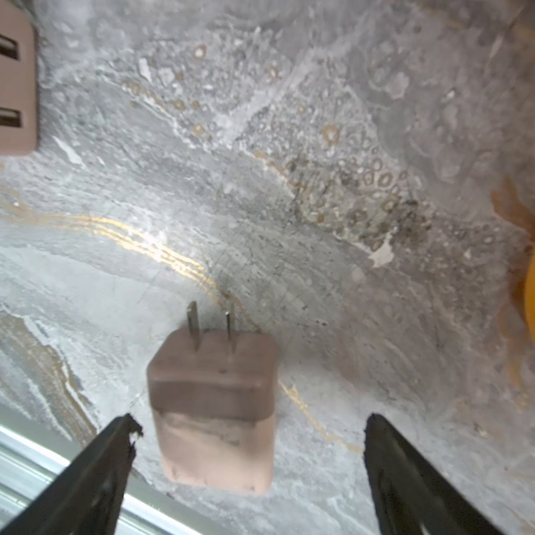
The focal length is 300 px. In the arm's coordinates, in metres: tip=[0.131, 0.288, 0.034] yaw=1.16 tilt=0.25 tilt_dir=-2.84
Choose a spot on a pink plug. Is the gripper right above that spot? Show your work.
Pink plug: pixel (215, 408)
Spot straight below the gripper: (256, 435)
Offset right in the picture ≈ -0.012 m
Offset up in the picture ≈ 0.011 m
Picture right, in the arm's axes = (cos(yaw), sin(yaw)) = (cos(1.16), sin(1.16)) = (0.399, 0.917)
Picture up, in the arm's axes = (-sin(yaw), cos(yaw)) = (-0.917, 0.399)
Move = offset right × picture right + offset up × picture up = -0.012 × (0.399, 0.917) + 0.011 × (-0.917, 0.399) = (-0.015, -0.007) m
Goal = tip + move = (0.131, 0.288) + (-0.015, -0.007) = (0.116, 0.281) m
Distance to move = √((-0.015)² + (-0.007)²) = 0.017 m
Lined up (within 0.02 m)? 0.017 < 0.02, so yes
